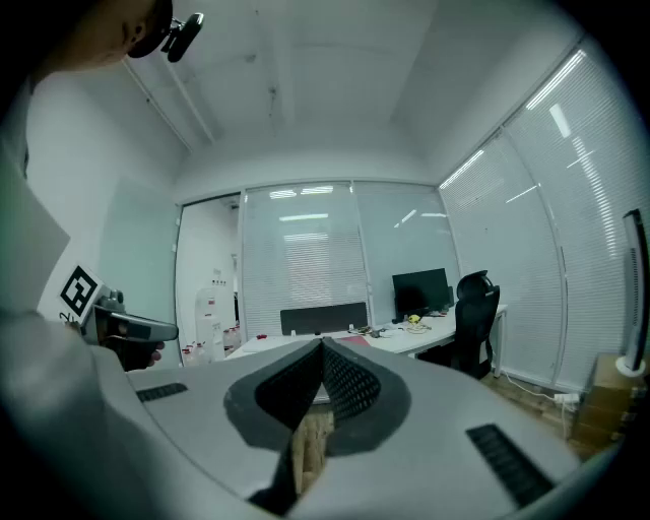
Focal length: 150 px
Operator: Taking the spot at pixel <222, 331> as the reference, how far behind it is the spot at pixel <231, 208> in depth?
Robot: 0.71 m.
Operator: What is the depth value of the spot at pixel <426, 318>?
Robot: 1.28 m.
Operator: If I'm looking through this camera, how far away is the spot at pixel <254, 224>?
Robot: 1.49 m.
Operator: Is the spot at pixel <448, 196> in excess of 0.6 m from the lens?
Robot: Yep.
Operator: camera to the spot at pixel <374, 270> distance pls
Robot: 1.48 m.
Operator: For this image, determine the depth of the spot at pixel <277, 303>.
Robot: 1.37 m.
